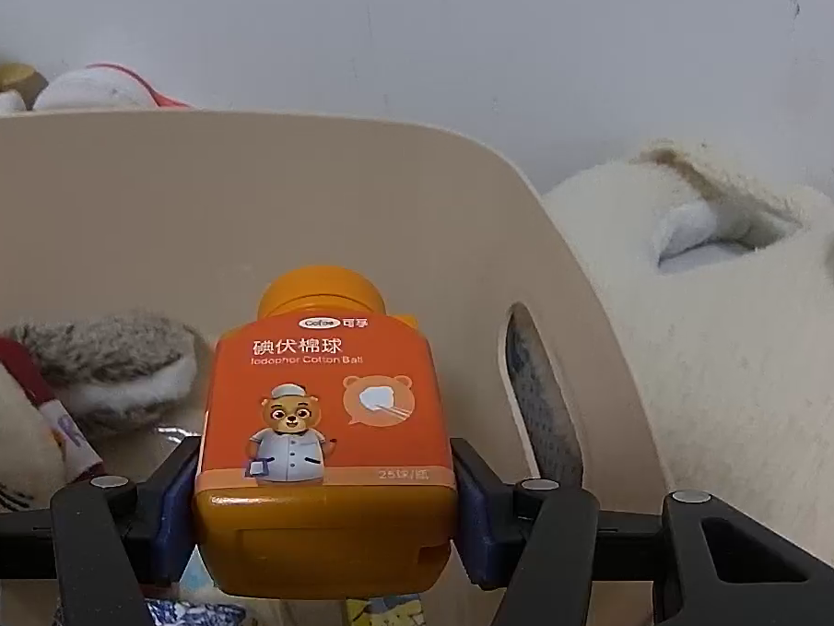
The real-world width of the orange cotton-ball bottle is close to 4 centimetres.
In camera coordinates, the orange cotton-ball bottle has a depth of 11 centimetres.
